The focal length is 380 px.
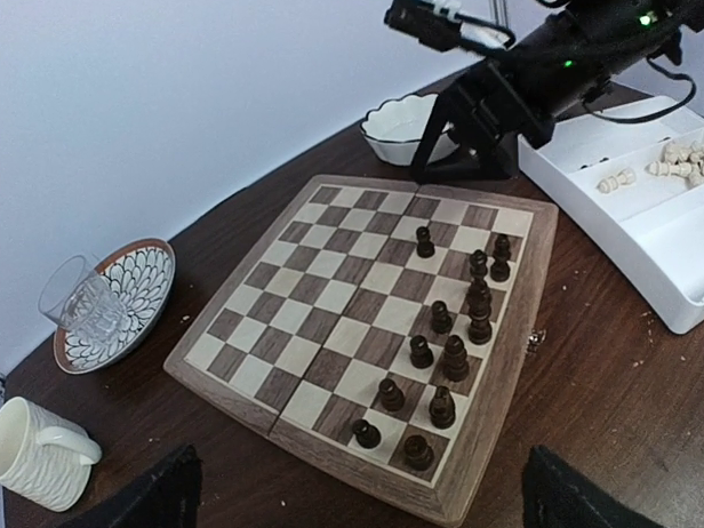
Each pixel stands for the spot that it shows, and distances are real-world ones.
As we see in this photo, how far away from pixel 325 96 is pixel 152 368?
0.470m

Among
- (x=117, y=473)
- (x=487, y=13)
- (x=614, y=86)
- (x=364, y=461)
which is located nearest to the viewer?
(x=364, y=461)

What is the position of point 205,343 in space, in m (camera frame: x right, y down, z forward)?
(-0.135, 0.072, 0.331)

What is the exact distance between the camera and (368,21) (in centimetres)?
54.9

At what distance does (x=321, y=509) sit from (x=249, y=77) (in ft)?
1.744

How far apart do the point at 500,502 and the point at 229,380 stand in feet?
0.735

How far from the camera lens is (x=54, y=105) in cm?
36.5

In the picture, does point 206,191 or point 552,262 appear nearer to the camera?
point 552,262

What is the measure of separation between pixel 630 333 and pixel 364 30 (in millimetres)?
571

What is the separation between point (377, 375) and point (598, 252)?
0.231m

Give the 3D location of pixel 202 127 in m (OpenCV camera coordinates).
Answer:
(-0.213, -0.196, 0.501)

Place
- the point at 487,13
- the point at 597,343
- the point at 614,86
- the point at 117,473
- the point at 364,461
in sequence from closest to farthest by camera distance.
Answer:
the point at 364,461 < the point at 597,343 < the point at 117,473 < the point at 614,86 < the point at 487,13

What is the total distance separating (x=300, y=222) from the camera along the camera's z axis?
0.411m

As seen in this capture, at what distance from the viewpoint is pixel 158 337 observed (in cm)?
39.0

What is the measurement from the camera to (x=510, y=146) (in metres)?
0.233

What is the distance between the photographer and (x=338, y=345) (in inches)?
11.42

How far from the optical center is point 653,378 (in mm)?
215

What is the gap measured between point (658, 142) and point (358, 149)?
0.406 m

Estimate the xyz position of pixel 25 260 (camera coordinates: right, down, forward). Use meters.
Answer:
(-0.475, -0.009, 0.423)

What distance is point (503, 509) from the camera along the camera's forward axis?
0.197 meters

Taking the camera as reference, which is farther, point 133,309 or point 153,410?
point 133,309

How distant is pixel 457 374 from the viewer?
0.240m

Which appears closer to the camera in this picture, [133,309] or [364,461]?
[364,461]
